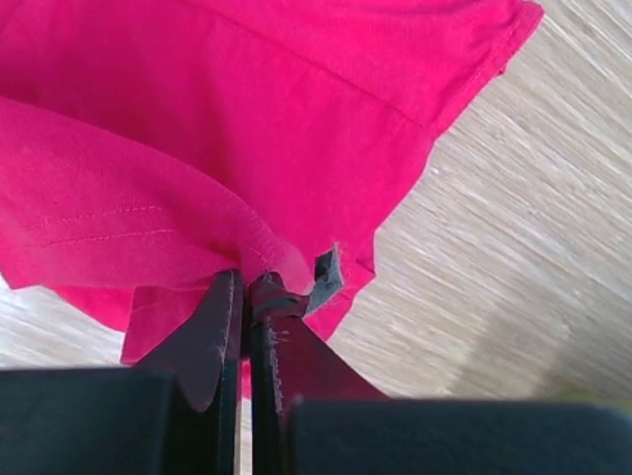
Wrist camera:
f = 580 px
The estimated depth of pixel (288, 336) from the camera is 9.8 centimeters.
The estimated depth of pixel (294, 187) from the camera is 29.3 centimeters.
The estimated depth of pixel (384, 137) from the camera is 30.7 centimeters.
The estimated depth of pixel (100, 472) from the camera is 3.0 centimeters.
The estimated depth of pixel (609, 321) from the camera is 42.0 centimeters.
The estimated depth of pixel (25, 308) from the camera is 26.0 centimeters.
